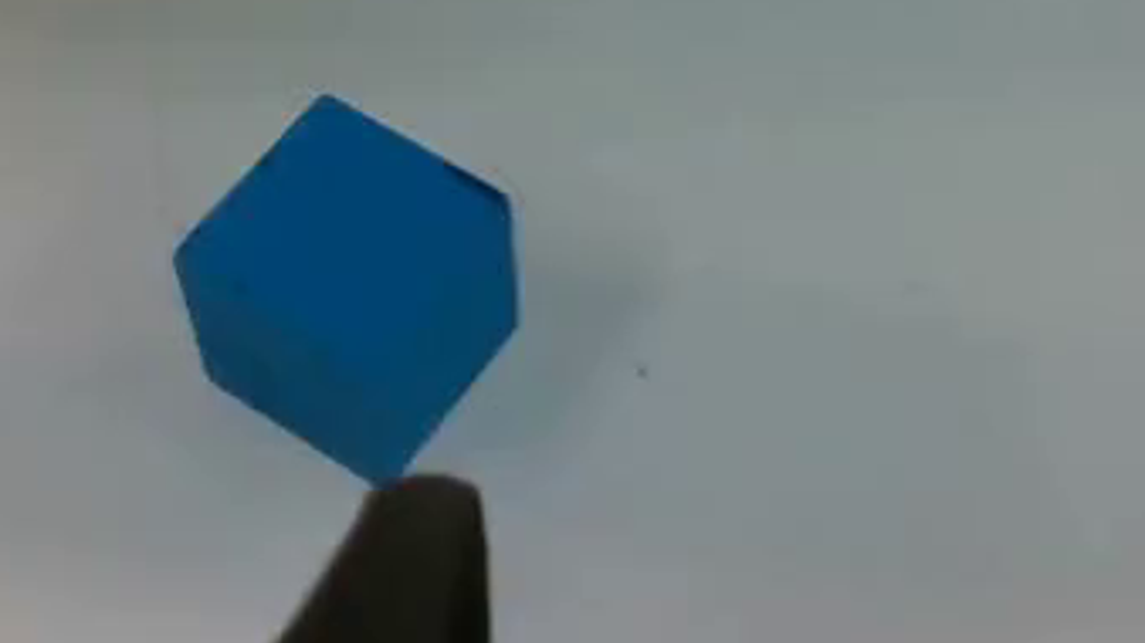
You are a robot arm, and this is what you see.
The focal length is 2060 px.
i wonder if the blue block is wider than 4 cm
Options: No | Yes
Yes
